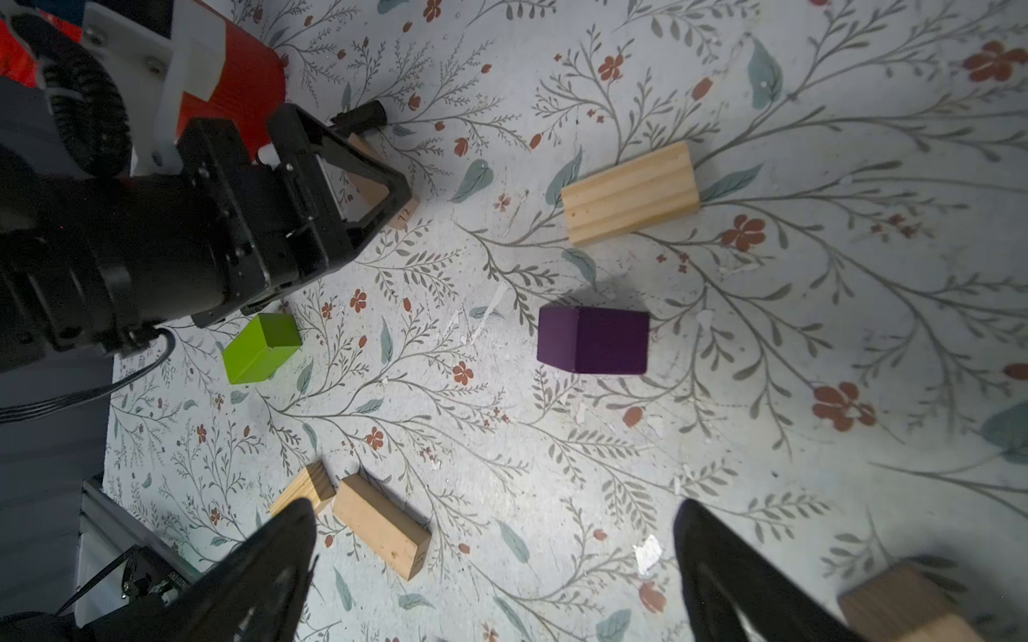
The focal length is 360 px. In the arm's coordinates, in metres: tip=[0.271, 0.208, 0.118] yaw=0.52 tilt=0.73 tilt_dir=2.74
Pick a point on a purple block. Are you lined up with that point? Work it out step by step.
Purple block: at (590, 339)
Where the gripper would land if it went straight down: (590, 433)
Error right in the image ~ 0.007 m
Error up in the image ~ 0.045 m
Image right, in the arm's axes = (cos(yaw), sin(yaw)) = (cos(0.52), sin(0.52)) = (0.868, 0.497)
Image up, in the arm's axes = (-sin(yaw), cos(yaw)) = (-0.497, 0.868)
Move = error right * image right + error up * image up = 0.007 * (0.868, 0.497) + 0.045 * (-0.497, 0.868) = (-0.016, 0.043) m
New position = tip + move = (0.271, 0.208) + (-0.016, 0.043) = (0.255, 0.251) m
Distance to move = sqrt((-0.016)**2 + 0.043**2) = 0.046 m
Lined up (within 0.02 m)? 0.046 >= 0.02, so no
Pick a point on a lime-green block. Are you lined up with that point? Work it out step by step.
Lime-green block: at (265, 344)
Where the gripper would land if it went straight down: (590, 433)
Error right in the image ~ -0.241 m
Error up in the image ~ 0.047 m
Image right, in the arm's axes = (cos(yaw), sin(yaw)) = (cos(0.52), sin(0.52)) = (0.868, 0.497)
Image up, in the arm's axes = (-sin(yaw), cos(yaw)) = (-0.497, 0.868)
Move = error right * image right + error up * image up = -0.241 * (0.868, 0.497) + 0.047 * (-0.497, 0.868) = (-0.233, -0.079) m
New position = tip + move = (0.271, 0.208) + (-0.233, -0.079) = (0.038, 0.129) m
Distance to move = sqrt((-0.233)**2 + (-0.079)**2) = 0.246 m
Lined up (within 0.02 m)? 0.246 >= 0.02, so no
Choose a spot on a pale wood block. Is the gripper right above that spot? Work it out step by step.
Pale wood block: at (644, 192)
Where the gripper would land if it went straight down: (590, 433)
Error right in the image ~ 0.033 m
Error up in the image ~ 0.110 m
Image right, in the arm's axes = (cos(yaw), sin(yaw)) = (cos(0.52), sin(0.52)) = (0.868, 0.497)
Image up, in the arm's axes = (-sin(yaw), cos(yaw)) = (-0.497, 0.868)
Move = error right * image right + error up * image up = 0.033 * (0.868, 0.497) + 0.110 * (-0.497, 0.868) = (-0.026, 0.112) m
New position = tip + move = (0.271, 0.208) + (-0.026, 0.112) = (0.245, 0.320) m
Distance to move = sqrt((-0.026)**2 + 0.112**2) = 0.115 m
Lined up (within 0.02 m)? 0.115 >= 0.02, so no
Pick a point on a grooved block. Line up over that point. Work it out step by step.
Grooved block: at (312, 484)
Where the gripper would land if it went straight down: (590, 433)
Error right in the image ~ -0.205 m
Error up in the image ~ -0.052 m
Image right, in the arm's axes = (cos(yaw), sin(yaw)) = (cos(0.52), sin(0.52)) = (0.868, 0.497)
Image up, in the arm's axes = (-sin(yaw), cos(yaw)) = (-0.497, 0.868)
Move = error right * image right + error up * image up = -0.205 * (0.868, 0.497) + (-0.052) * (-0.497, 0.868) = (-0.152, -0.147) m
New position = tip + move = (0.271, 0.208) + (-0.152, -0.147) = (0.119, 0.061) m
Distance to move = sqrt((-0.152)**2 + (-0.147)**2) = 0.211 m
Already lined up (within 0.02 m)? 0.211 >= 0.02, so no
